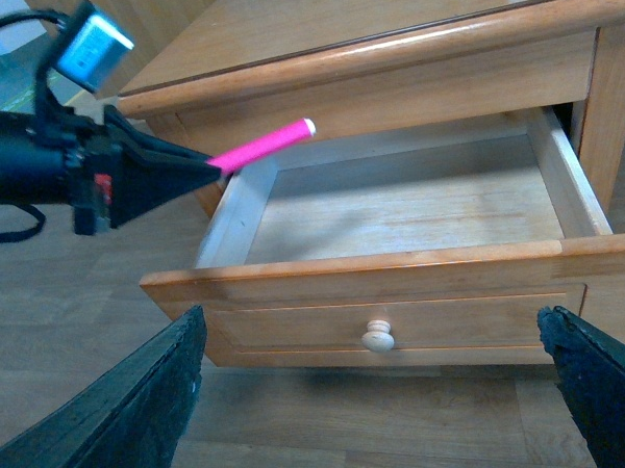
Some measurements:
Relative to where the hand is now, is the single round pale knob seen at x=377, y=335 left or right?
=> For the single round pale knob seen at x=377, y=335, it's right.
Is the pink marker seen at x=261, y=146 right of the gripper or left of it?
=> Left.
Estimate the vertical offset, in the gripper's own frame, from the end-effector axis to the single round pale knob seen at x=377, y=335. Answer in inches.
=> The up/down move of the end effector in its own frame that lines it up with the single round pale knob seen at x=377, y=335 is 6.6 in down.
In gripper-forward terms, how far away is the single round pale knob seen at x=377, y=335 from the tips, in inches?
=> 6.3 in in the pointing direction.
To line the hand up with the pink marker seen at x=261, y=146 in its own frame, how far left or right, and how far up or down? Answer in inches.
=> The alignment correction needed for the pink marker seen at x=261, y=146 in gripper coordinates is 2.5 in left and 1.4 in down.
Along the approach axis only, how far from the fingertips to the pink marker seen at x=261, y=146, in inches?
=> 8.8 in.
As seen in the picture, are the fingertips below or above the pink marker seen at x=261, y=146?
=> The fingertips appear below the pink marker seen at x=261, y=146 in the picture.
